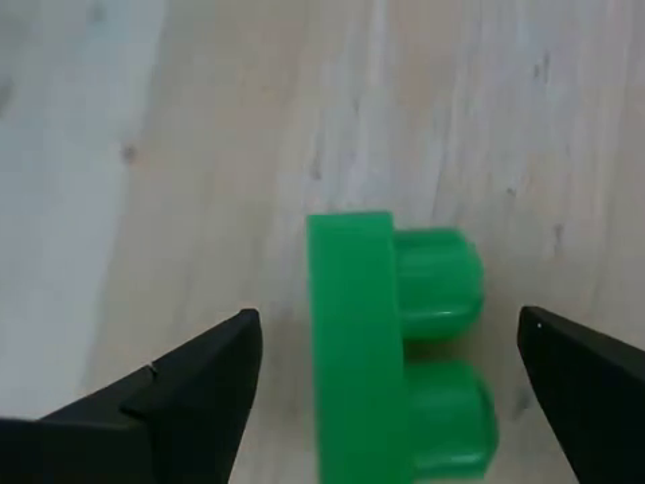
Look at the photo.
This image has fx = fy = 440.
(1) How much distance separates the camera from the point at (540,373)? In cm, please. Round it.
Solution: 9 cm
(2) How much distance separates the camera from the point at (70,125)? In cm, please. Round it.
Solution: 15 cm
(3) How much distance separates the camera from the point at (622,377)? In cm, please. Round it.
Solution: 7 cm
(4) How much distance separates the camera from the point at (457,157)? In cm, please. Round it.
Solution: 12 cm
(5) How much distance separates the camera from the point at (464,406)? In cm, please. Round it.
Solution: 9 cm
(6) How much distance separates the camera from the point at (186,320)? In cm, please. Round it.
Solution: 13 cm
